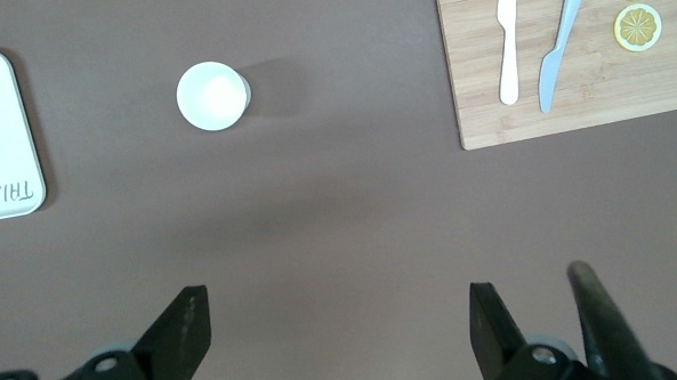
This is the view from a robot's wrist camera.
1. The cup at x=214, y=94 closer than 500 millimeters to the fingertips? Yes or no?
yes
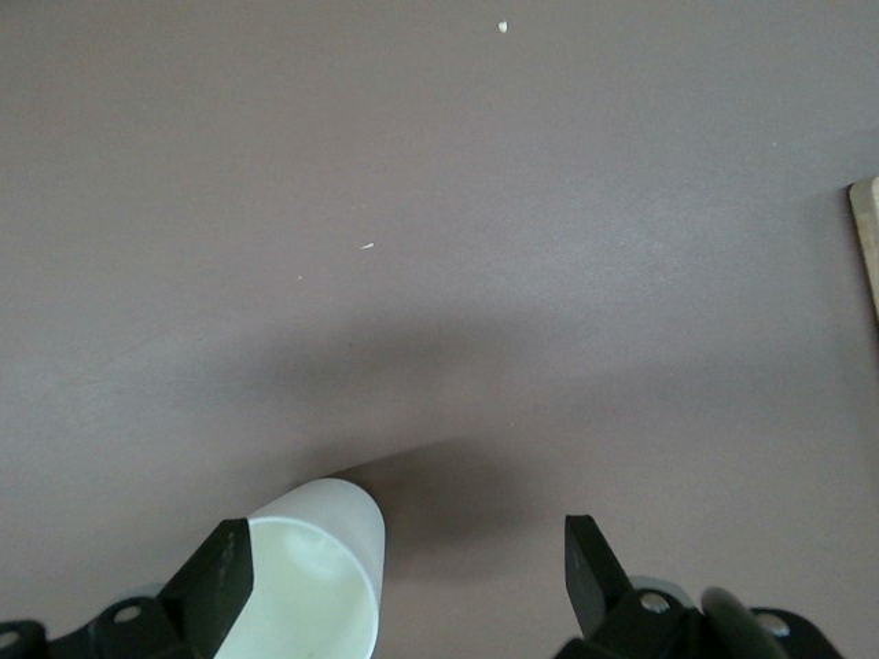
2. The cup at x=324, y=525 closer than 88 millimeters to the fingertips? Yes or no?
yes
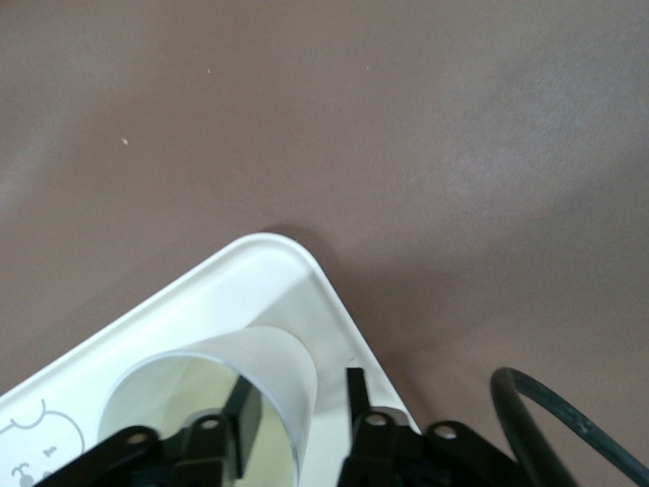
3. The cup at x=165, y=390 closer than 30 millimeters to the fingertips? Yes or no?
no
